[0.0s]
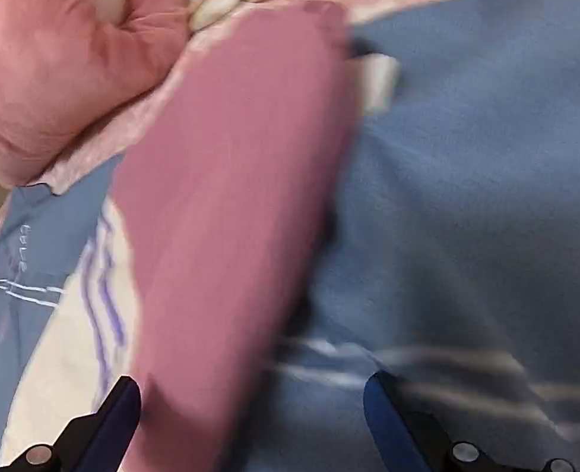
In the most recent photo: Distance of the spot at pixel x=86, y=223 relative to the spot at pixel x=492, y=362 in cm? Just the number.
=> 31.3
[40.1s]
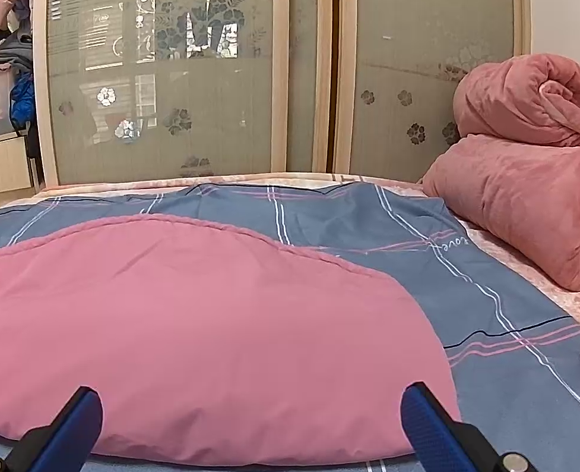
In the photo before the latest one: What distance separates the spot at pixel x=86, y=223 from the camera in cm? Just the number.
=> 28.7
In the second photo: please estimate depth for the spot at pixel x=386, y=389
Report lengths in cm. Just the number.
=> 26.1
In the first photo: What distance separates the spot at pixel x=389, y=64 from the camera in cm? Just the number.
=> 14.8
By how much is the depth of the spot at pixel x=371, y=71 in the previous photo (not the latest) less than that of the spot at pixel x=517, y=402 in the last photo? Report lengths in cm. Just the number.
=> 18.7
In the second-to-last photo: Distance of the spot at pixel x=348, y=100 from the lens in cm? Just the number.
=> 13.7
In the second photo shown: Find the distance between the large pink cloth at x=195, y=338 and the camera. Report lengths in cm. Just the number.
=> 24.7
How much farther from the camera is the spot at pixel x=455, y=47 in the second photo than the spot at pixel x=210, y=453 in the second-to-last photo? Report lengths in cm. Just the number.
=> 108.9
